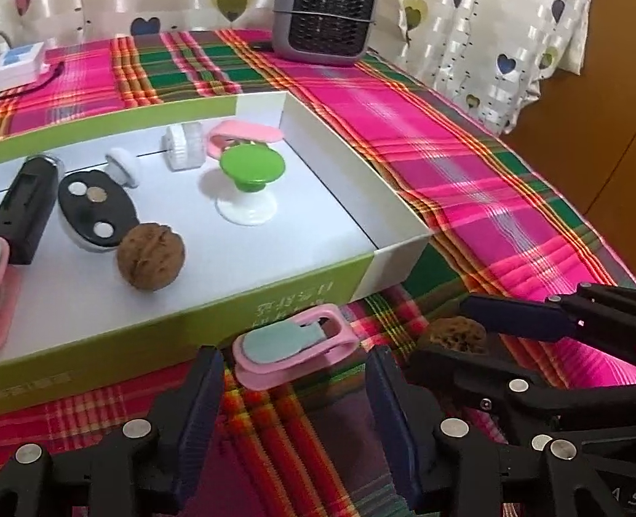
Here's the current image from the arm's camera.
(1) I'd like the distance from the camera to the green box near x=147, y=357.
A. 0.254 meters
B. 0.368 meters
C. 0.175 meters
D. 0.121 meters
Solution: D. 0.121 meters
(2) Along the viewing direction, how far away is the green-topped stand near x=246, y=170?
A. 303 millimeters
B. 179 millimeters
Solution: B. 179 millimeters
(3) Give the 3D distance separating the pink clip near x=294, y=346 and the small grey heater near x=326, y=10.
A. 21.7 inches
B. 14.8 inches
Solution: B. 14.8 inches
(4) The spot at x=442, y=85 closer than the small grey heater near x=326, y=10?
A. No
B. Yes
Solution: A. No
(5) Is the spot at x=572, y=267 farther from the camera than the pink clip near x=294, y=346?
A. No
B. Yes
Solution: B. Yes
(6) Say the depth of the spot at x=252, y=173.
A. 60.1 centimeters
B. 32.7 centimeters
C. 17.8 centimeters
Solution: C. 17.8 centimeters
